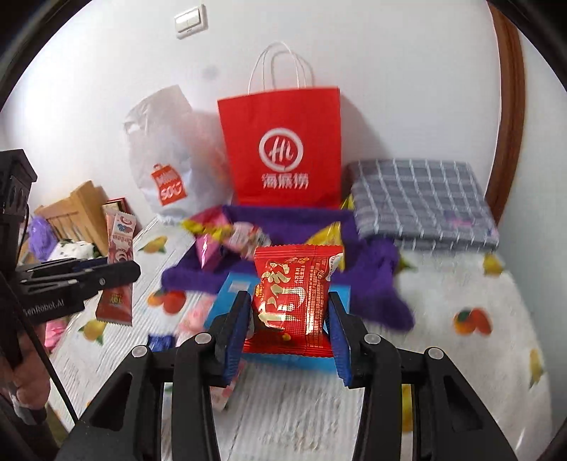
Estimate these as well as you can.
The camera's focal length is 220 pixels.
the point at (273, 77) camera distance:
38.4 cm.
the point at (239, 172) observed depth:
43.5 cm.
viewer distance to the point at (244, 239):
34.4 cm.
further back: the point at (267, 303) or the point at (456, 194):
The point at (456, 194).
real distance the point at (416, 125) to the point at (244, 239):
45.9 cm.
